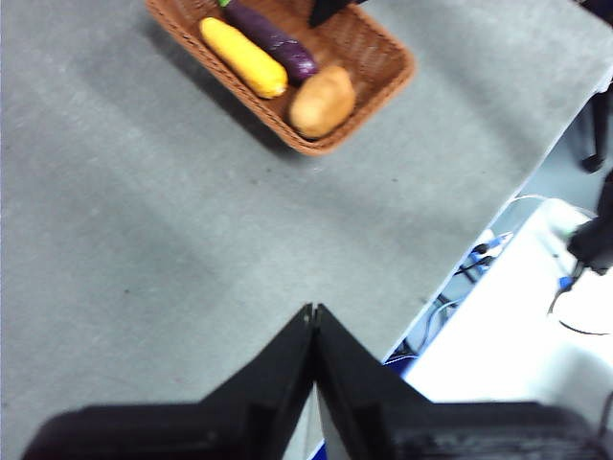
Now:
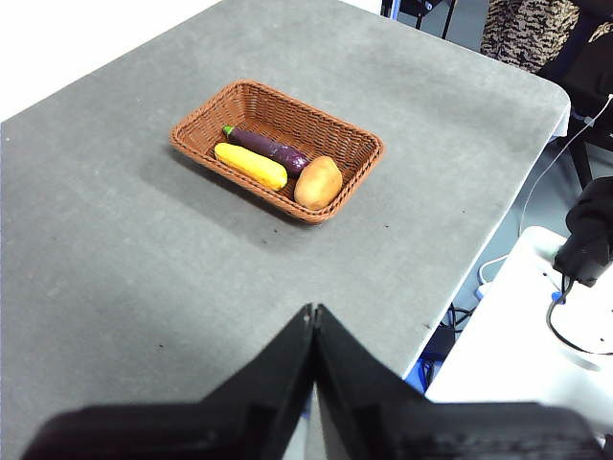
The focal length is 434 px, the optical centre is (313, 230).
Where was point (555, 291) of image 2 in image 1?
[563, 276]
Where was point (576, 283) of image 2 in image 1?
[588, 270]
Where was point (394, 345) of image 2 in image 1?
[384, 318]
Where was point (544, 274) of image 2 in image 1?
[555, 256]
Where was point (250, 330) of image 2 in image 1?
[229, 284]
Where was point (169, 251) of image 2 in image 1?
[142, 180]
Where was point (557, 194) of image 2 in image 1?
[568, 144]
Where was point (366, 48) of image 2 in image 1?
out of view
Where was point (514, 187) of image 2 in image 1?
[543, 150]
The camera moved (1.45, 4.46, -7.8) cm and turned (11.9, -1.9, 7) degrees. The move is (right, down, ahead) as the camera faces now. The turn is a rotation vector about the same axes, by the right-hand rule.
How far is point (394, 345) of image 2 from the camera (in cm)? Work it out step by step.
In image 1: (384, 318)
Lens distortion: small
Corrected for the turn = (384, 318) rotated by (-11.9, 1.9, -7) degrees = (421, 407)
Disparity in y = 407 − 345 = 62 px
Pixels from centre = 407 − 230 = 177 px
Depth = (focal length × move down − pixels from centre × move ahead) ÷ disparity = (434 × 4.46 − 177 × (-7.8)) ÷ 62 = (1935.64 − (-1380.6)) ÷ 62 = 3316.24 ÷ 62 = 53.5 cm
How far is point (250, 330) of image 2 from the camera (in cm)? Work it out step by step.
In image 1: (229, 284)
Lens distortion: small
Corrected for the turn = (229, 284) rotated by (-11.9, 1.9, -7) degrees = (253, 388)
Disparity in y = 388 − 330 = 58 px
Pixels from centre = 388 − 230 = 158 px
Depth = (focal length × move down − pixels from centre × move ahead) ÷ disparity = (434 × 4.46 − 158 × (-7.8)) ÷ 58 = (1935.64 − (-1232.4)) ÷ 58 = 3168.04 ÷ 58 = 54.6 cm
